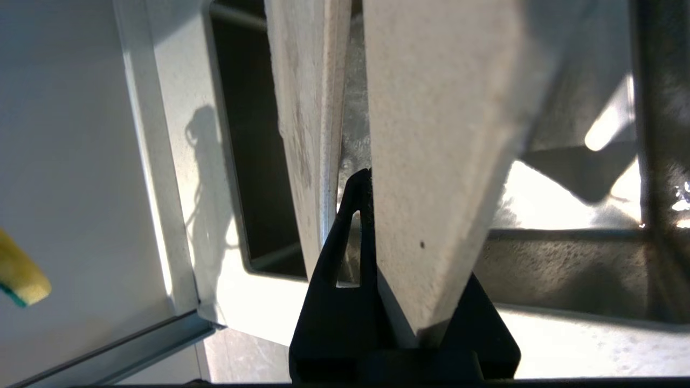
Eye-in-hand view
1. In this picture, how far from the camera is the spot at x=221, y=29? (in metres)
I'd estimate 0.496 metres.
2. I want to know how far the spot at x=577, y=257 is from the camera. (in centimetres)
Approximately 36.5 centimetres.
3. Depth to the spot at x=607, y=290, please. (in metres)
Its depth is about 0.302 metres.
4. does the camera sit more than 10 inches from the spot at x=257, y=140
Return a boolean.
True
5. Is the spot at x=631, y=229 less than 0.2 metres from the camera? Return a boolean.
False
